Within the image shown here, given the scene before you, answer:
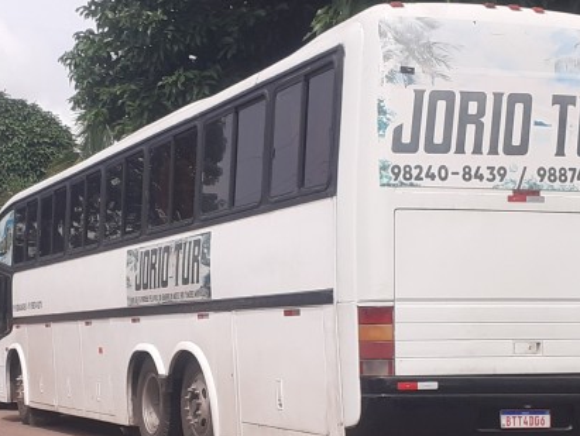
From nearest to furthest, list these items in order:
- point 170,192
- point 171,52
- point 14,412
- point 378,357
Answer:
point 378,357 → point 170,192 → point 171,52 → point 14,412

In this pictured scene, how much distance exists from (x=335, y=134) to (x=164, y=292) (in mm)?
4064

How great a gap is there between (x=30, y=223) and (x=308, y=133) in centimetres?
954

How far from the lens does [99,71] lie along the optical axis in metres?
18.6

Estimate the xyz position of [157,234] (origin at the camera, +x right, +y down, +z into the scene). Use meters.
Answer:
(-1.32, 0.17, 13.24)

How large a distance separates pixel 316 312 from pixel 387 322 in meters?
0.75

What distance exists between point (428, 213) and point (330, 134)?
3.05 ft

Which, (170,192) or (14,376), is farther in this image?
(14,376)

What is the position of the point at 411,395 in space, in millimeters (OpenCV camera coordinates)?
(822, 1204, 9042)

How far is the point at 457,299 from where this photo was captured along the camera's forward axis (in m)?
9.32

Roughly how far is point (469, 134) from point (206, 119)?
342 centimetres

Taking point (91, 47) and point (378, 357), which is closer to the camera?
point (378, 357)

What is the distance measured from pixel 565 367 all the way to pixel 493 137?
5.64 ft

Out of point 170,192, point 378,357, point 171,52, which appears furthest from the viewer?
point 171,52

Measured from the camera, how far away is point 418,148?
9.29m

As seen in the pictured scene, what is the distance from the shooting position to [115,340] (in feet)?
48.3

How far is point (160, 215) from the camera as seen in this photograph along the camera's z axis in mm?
13216

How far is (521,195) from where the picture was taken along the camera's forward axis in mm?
9509

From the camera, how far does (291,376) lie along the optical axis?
1012 cm

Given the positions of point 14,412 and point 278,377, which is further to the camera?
point 14,412

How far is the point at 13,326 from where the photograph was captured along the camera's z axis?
1961 cm

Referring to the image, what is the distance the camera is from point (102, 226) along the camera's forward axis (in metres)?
15.1

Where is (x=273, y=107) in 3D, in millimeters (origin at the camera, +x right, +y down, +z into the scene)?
(-136, -885, 10697)
